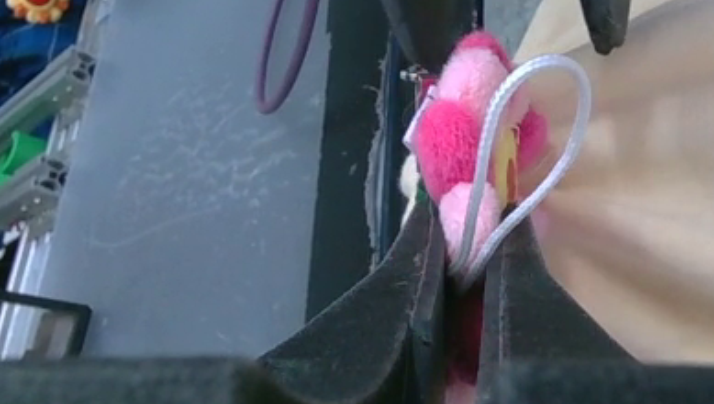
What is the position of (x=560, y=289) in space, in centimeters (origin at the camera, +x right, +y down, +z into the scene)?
(2.5, 1.1, 9.8)

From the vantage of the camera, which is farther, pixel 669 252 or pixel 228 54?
pixel 228 54

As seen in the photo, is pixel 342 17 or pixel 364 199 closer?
pixel 364 199

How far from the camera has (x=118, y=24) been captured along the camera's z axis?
83.4 cm

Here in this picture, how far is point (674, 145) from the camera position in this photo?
0.265 m

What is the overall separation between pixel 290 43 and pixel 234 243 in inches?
5.45

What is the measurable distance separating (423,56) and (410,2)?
0.036 ft

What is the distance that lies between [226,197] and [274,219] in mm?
66

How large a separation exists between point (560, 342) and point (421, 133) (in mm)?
59

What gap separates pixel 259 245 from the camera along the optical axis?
49.6 cm

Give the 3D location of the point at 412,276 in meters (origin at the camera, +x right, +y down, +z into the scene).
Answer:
(0.007, 0.010, 0.105)

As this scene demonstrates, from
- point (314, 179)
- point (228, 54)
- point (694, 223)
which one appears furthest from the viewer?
point (228, 54)

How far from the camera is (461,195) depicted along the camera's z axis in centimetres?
12.5

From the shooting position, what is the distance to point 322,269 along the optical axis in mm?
439

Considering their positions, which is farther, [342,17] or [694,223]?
[342,17]

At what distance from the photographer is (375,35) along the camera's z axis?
47.0cm

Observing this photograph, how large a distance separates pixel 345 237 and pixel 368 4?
15.1 centimetres

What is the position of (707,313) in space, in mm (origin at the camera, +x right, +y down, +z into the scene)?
(112, 36, 245)

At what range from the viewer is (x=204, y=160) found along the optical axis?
587 mm

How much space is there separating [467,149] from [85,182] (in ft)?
2.210

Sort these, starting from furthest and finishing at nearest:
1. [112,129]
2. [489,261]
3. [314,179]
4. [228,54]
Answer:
1. [112,129]
2. [228,54]
3. [314,179]
4. [489,261]

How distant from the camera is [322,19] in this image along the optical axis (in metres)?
0.527

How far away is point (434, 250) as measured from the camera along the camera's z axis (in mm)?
116
